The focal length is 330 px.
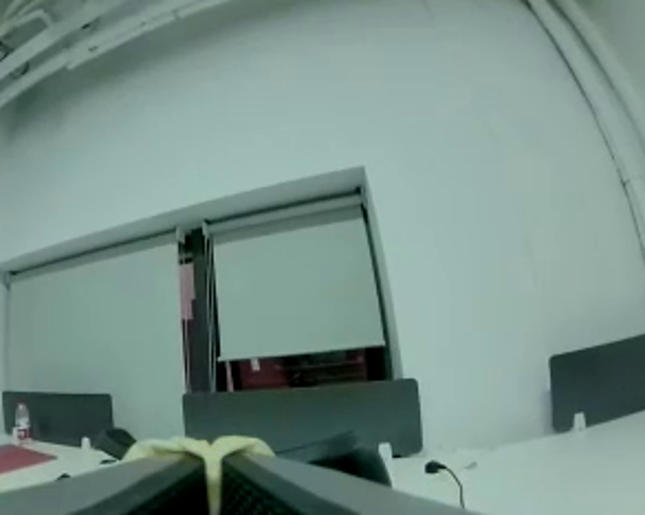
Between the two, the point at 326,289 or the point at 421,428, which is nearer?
the point at 421,428

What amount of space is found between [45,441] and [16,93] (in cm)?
198.1

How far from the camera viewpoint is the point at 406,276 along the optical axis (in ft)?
3.80

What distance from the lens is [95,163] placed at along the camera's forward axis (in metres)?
1.42

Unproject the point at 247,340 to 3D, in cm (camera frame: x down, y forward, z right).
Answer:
(34.1, 132.3, -30.0)

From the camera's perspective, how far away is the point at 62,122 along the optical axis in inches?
60.88

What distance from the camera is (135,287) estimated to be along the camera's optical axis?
137.0 cm

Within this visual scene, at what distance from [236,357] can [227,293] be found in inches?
10.95

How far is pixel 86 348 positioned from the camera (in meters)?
1.31

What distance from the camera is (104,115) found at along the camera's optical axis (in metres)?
1.50

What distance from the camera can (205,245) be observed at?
142.8 cm

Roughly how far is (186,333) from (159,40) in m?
1.67

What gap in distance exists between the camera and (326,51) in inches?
56.68

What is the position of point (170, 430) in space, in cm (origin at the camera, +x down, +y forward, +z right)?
(74.2, 119.5, -61.4)

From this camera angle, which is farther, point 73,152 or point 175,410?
point 73,152

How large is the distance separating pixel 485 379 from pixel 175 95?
1774 millimetres

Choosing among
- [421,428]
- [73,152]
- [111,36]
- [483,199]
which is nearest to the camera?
[421,428]

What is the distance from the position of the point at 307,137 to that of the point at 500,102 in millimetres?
800

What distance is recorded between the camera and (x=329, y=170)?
4.203 feet

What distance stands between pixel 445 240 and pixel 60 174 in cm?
188.9

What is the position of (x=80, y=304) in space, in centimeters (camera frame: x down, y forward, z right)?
(22.7, 136.7, -120.5)

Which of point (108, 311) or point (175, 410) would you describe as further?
point (108, 311)

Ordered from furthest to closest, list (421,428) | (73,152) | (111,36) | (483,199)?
(73,152)
(111,36)
(483,199)
(421,428)
